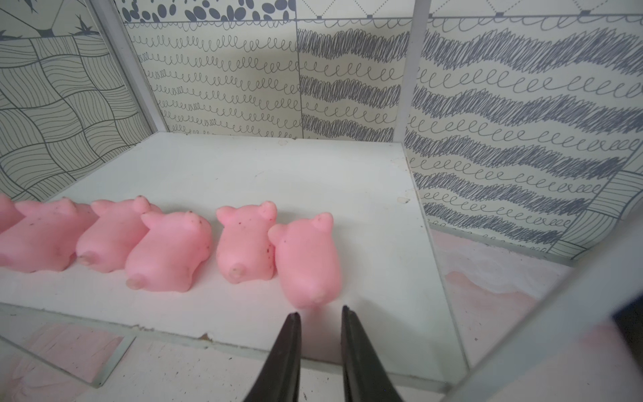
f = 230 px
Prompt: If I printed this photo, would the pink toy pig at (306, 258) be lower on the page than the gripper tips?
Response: No.

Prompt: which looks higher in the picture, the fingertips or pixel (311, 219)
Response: In the picture, pixel (311, 219) appears higher than the fingertips.

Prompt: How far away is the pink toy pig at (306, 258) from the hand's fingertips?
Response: Looks like 0.026 metres.

